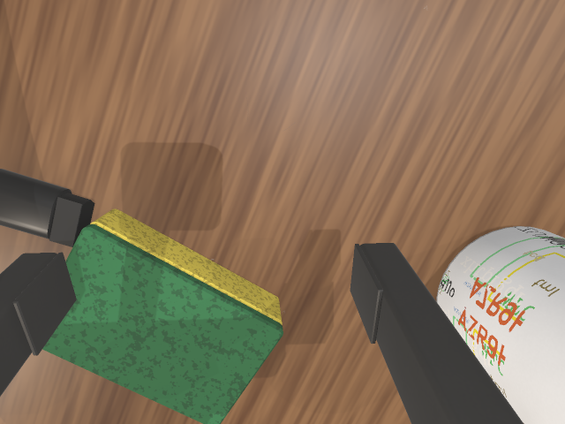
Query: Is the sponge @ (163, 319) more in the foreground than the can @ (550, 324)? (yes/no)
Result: No.
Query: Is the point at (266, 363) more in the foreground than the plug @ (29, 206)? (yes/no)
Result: No.
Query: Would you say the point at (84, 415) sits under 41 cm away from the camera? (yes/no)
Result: Yes.
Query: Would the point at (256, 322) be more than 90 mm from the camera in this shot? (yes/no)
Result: Yes.
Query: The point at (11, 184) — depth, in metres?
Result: 0.148 m from the camera.
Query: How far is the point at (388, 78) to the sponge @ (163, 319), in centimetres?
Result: Best guess: 14.5 cm.
